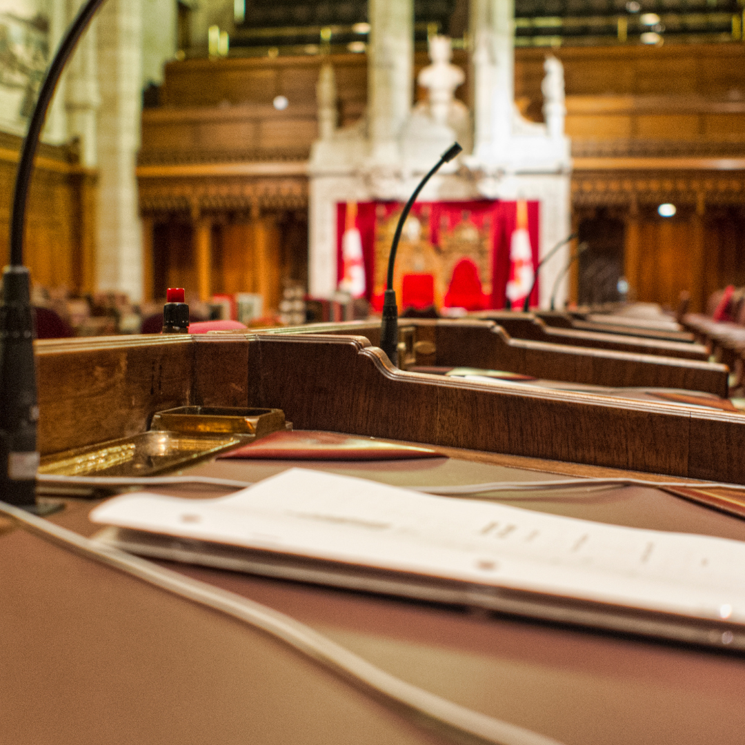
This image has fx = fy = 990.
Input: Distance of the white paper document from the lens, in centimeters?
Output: 33 cm.
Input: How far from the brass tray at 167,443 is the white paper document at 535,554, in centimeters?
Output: 25 cm.
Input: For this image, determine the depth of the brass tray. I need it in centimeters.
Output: 51 cm.
